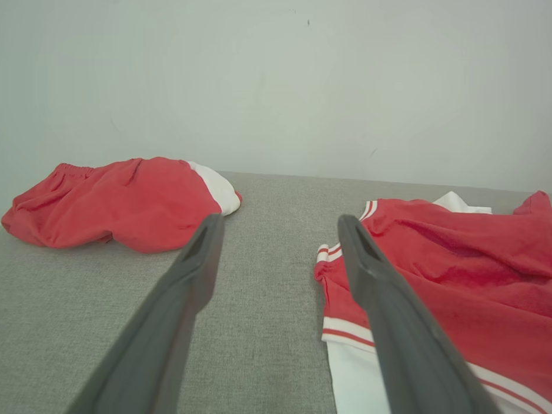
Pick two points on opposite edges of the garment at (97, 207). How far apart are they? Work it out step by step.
Real span ≈ 27.4 cm
Opposite edges: (6, 213), (240, 200)
Span in pixels = √((240 - 6)² + (213 - 200)²) = 234 px
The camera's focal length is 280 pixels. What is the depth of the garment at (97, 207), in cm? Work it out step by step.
Distance from the camera = focal length · real span / span in pixels = 280 · 27.4 / 234 = 32.8 cm
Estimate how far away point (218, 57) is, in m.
0.575
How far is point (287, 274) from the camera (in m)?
0.270
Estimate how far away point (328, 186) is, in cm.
45.1
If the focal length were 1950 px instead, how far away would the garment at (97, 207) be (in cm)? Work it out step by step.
Distance from the camera = focal length · real span / span in pixels = 1950 · 27.4 / 234 = 228.3 cm
